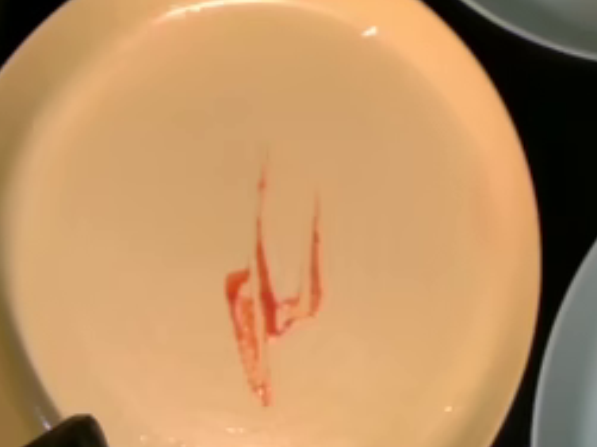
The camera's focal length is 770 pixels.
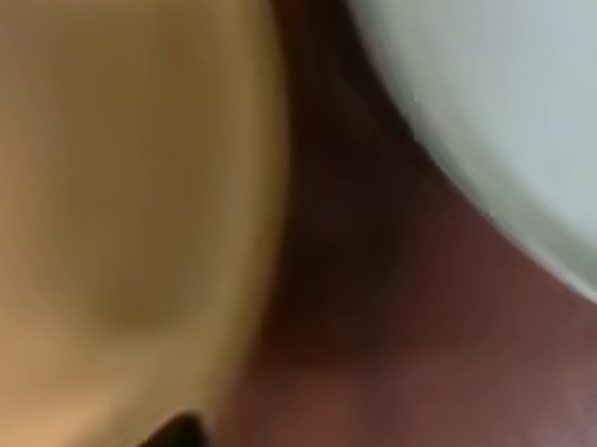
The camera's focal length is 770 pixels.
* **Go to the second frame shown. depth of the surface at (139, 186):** 15.8 centimetres
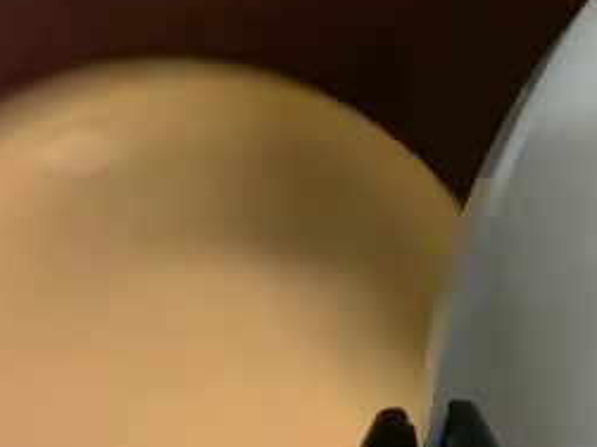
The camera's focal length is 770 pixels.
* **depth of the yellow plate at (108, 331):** 23.4 centimetres
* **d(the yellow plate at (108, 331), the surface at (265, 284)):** 4.7 centimetres
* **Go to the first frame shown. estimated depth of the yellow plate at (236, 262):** 24.0 centimetres
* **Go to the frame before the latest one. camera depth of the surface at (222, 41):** 15.4 centimetres
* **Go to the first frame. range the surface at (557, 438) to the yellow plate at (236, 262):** 10.6 centimetres
